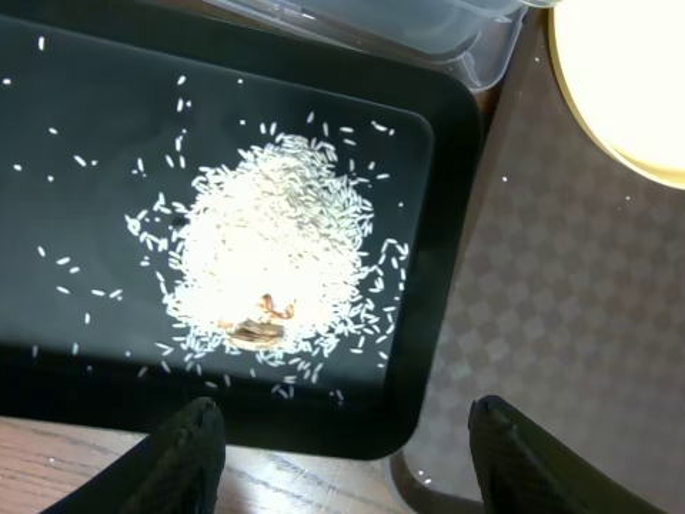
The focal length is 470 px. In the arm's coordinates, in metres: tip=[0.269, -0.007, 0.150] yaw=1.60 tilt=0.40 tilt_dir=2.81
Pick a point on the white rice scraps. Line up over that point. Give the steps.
White rice scraps: pixel (269, 264)
Spot straight below the gripper: (299, 296)
Offset right in the image ≈ -0.016 m
Offset up in the image ≈ 0.016 m
Image right, in the arm's axes = (cos(yaw), sin(yaw)) = (cos(1.60), sin(1.60)) = (-0.029, 1.000)
Image up, in the arm's axes = (-sin(yaw), cos(yaw)) = (-1.000, -0.029)
Move = offset right · image right + offset up · image up = -0.016 · (-0.029, 1.000) + 0.016 · (-1.000, -0.029) = (-0.016, -0.016) m
Goal = tip + move = (0.269, -0.007) + (-0.016, -0.016) = (0.253, -0.023) m
Distance to move = √((-0.016)² + (-0.016)²) = 0.023 m
Lined up already (within 0.02 m)? 0.023 ≥ 0.02, so no
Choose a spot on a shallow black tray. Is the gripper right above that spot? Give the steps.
Shallow black tray: pixel (12, 214)
Spot straight below the gripper: (299, 296)
Offset right in the image ≈ -0.141 m
Offset up in the image ≈ 0.042 m
Image right, in the arm's axes = (cos(yaw), sin(yaw)) = (cos(1.60), sin(1.60)) = (-0.029, 1.000)
Image up, in the arm's axes = (-sin(yaw), cos(yaw)) = (-1.000, -0.029)
Move = offset right · image right + offset up · image up = -0.141 · (-0.029, 1.000) + 0.042 · (-1.000, -0.029) = (-0.038, -0.142) m
Goal = tip + move = (0.269, -0.007) + (-0.038, -0.142) = (0.231, -0.149) m
Distance to move = √((-0.038)² + (-0.142)²) = 0.147 m
Lined up (within 0.02 m)? 0.147 ≥ 0.02, so no
